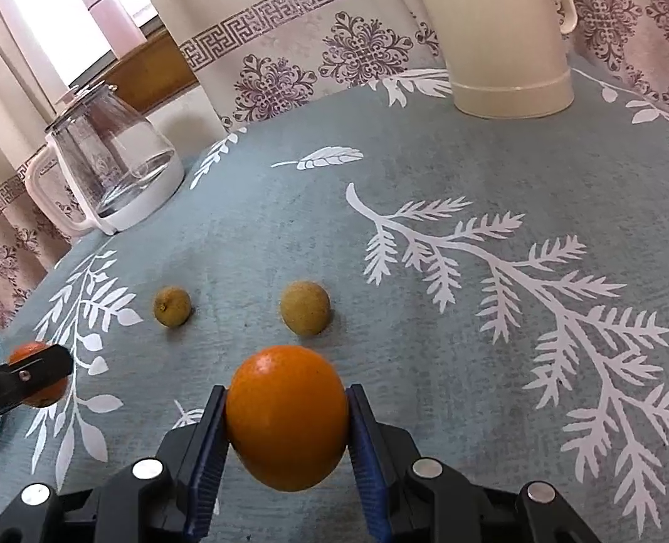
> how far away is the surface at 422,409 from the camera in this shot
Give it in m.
0.142
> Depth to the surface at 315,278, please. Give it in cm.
22.8
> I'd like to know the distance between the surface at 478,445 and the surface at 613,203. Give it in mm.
160
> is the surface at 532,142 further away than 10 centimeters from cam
yes
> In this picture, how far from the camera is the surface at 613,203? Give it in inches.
7.0
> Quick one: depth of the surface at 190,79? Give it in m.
0.571
